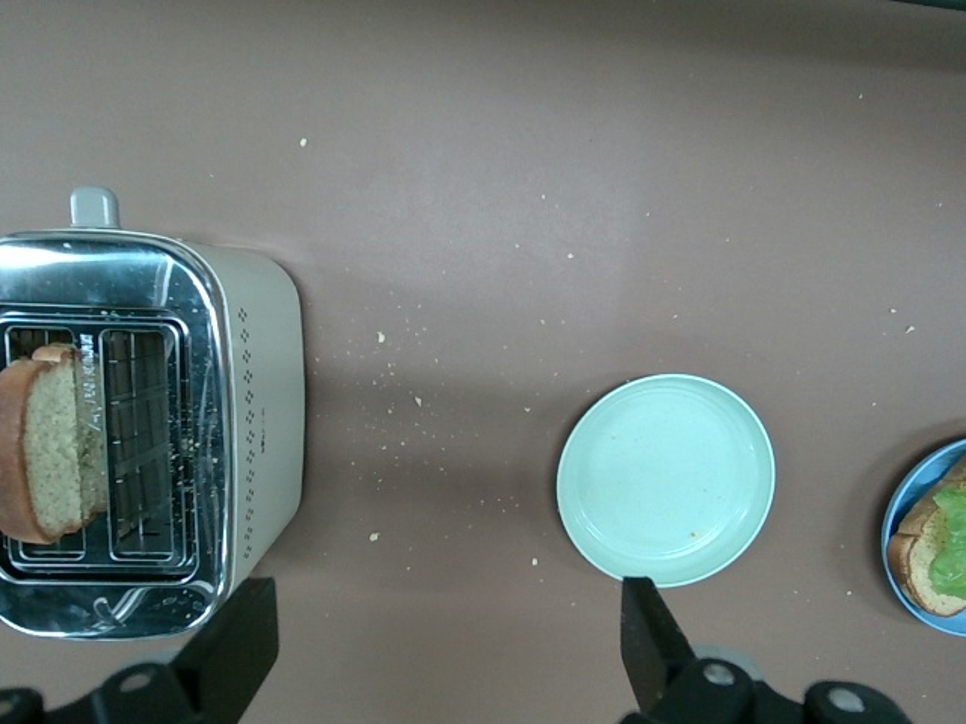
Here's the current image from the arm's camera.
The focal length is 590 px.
fingertips—the blue plate seen at (666, 475) distance (millimetres)? Roughly is fine.
Distance is 418 millimeters.

Looking down the gripper's axis, how far ahead of the tips is the bread slice seen at (49, 501) (millimetres)? Roughly is fine.
Roughly 145 millimeters.

I need to point straight at the toaster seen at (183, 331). How much left/right, how much up/down (millimetres)? Roughly is fine.
Go 163 millimeters to the left and 69 millimeters up.

From the wrist camera view, is the bread slice seen at (49, 501) on the gripper's left side? (Y/N)
Y

How far should the end effector advance along its axis to be level with the toaster (millimetres)? Roughly is fine.
Roughly 173 millimeters.

